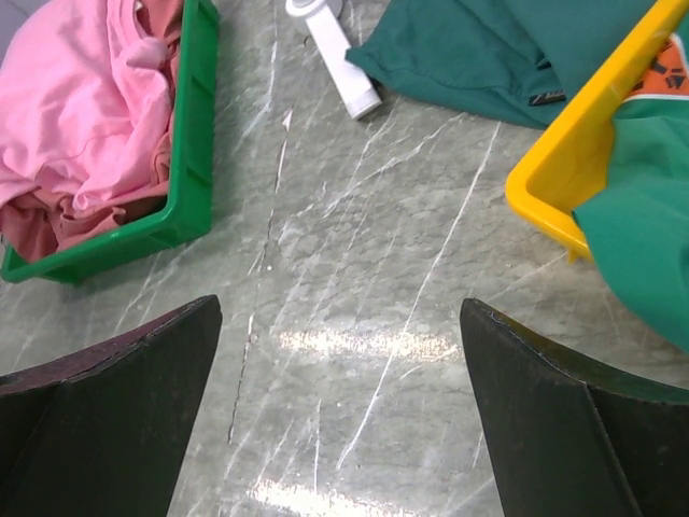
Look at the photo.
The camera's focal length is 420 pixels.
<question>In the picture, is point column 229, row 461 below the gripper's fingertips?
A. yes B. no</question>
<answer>A</answer>
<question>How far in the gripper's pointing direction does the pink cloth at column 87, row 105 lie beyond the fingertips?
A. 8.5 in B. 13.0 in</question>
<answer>B</answer>
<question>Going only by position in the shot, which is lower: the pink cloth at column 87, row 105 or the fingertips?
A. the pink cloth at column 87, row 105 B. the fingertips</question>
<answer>B</answer>
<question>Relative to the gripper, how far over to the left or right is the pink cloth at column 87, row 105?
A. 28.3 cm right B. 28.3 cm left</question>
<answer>B</answer>
